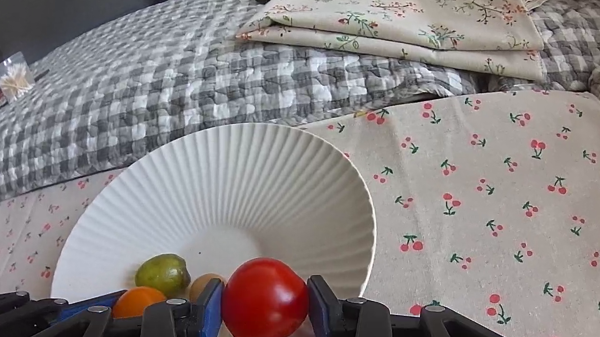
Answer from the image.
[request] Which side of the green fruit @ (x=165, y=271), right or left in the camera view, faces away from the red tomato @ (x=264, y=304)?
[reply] Left
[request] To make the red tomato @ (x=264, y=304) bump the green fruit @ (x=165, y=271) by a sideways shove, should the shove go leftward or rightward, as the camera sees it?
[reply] Leftward
